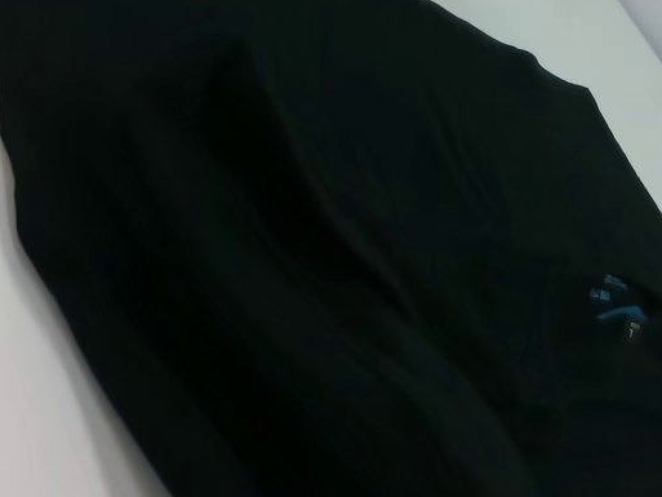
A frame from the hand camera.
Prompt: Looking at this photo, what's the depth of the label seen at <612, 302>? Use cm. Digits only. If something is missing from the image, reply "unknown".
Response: 43.0

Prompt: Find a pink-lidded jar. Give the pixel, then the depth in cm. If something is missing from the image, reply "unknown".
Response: unknown

